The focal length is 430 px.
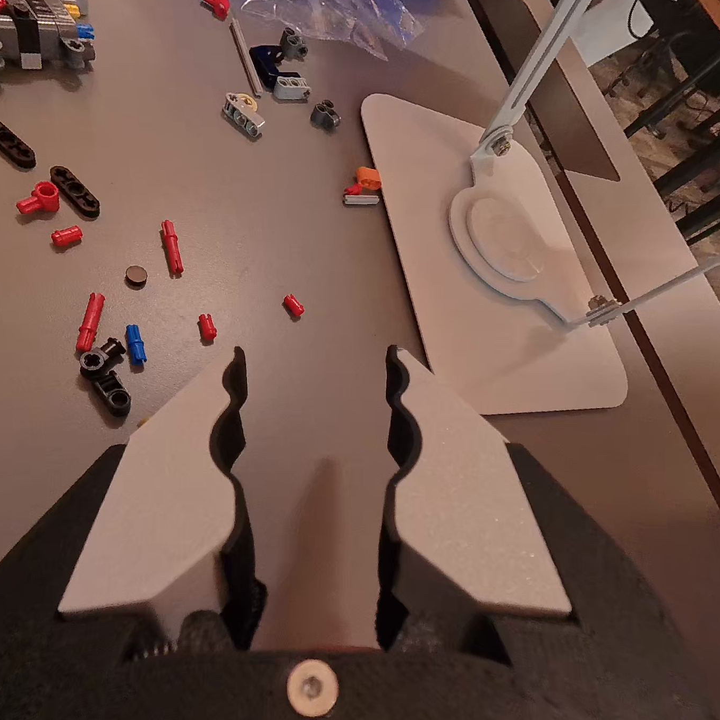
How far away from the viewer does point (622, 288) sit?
1.212 feet

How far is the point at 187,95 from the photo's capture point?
22.2cm

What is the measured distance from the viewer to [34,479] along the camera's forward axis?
121mm

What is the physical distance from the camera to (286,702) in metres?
0.045

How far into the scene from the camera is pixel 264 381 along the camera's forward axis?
0.176m

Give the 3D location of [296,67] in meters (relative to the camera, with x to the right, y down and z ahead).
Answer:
(-0.042, -0.179, 0.278)

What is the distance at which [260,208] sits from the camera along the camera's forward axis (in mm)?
216

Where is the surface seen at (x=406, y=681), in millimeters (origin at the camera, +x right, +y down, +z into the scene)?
(5, 38, 48)

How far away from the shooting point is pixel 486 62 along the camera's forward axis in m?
0.418

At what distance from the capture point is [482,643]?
0.063 m

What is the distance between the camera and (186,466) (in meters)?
0.080

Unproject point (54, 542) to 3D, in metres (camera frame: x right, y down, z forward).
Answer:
(-0.050, 0.030, 0.063)
